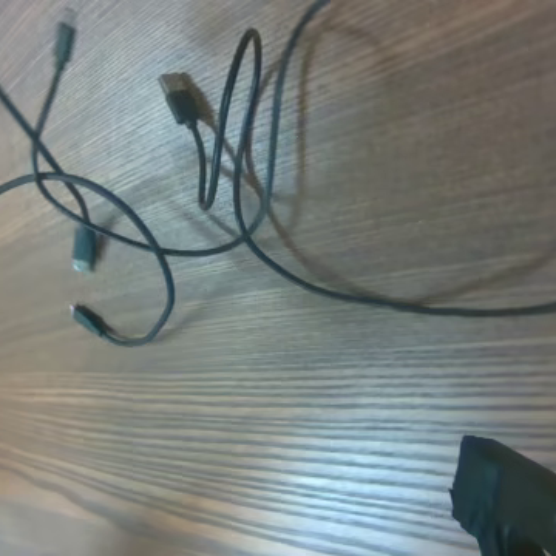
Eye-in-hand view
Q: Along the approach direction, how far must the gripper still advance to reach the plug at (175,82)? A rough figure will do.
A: Roughly 22 cm.
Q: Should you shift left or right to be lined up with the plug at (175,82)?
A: Left, as far as I can tell.
